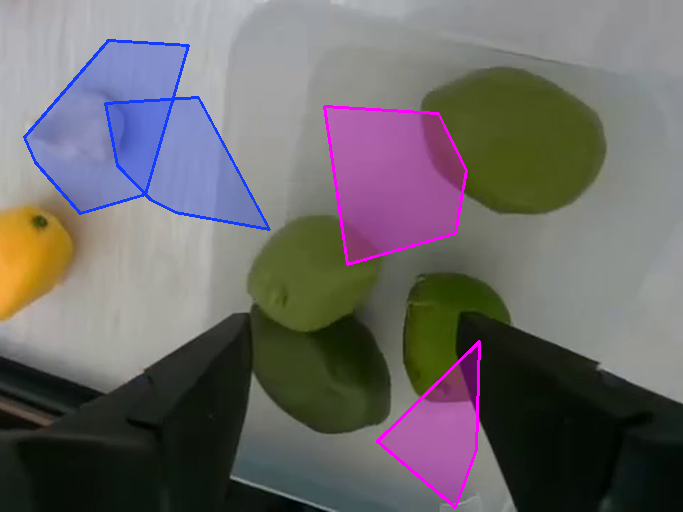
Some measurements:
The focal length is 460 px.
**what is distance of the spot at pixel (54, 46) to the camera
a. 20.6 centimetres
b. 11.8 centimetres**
a. 20.6 centimetres

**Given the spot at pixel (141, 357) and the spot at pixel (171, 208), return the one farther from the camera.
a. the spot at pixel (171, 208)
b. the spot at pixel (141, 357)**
b. the spot at pixel (141, 357)

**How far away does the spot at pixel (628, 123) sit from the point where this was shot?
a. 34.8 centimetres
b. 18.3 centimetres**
b. 18.3 centimetres

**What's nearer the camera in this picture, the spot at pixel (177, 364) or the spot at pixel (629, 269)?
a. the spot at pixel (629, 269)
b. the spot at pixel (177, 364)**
b. the spot at pixel (177, 364)

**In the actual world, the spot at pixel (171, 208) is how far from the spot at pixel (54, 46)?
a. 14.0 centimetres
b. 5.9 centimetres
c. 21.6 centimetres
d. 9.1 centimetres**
d. 9.1 centimetres

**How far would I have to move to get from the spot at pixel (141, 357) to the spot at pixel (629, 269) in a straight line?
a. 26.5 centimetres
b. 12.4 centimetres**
a. 26.5 centimetres

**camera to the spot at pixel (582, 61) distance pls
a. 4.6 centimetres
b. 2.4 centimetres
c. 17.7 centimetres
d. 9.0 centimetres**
c. 17.7 centimetres

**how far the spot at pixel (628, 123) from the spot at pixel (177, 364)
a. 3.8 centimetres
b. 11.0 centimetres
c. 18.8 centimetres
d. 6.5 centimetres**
c. 18.8 centimetres

